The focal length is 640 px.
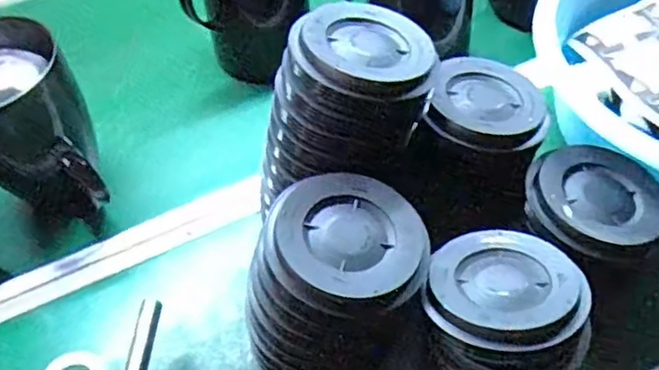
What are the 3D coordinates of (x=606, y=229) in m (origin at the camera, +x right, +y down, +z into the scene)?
(0.229, 0.037, 0.528)

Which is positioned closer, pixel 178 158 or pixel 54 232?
pixel 54 232

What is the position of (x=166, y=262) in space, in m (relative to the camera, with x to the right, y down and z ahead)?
(-0.164, 0.079, 0.647)

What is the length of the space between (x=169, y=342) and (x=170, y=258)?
92mm

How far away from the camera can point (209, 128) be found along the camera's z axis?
797mm

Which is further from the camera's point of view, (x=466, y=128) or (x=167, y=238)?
(x=167, y=238)

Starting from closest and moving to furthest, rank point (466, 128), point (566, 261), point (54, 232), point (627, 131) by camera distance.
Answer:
1. point (566, 261)
2. point (466, 128)
3. point (627, 131)
4. point (54, 232)

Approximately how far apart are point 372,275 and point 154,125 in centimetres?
41.2

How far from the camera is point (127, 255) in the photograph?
659 mm

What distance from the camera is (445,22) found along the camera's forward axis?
74.2 cm

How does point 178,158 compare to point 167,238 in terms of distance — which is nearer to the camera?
point 167,238

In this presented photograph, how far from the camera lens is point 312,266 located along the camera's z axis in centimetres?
44.9

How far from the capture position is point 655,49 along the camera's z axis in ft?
2.219

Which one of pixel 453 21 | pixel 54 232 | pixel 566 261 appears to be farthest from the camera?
pixel 453 21

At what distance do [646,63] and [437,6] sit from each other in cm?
23.0

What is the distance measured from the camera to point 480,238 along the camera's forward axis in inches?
20.35

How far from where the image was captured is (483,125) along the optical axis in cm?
54.6

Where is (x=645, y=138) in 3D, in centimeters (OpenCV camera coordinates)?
(29.1, -4.3, 59.0)

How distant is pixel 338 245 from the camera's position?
0.468 metres

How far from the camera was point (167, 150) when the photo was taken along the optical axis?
762 millimetres

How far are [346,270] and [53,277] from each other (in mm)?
352

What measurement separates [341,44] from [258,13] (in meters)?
0.292

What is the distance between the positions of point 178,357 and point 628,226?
0.409m
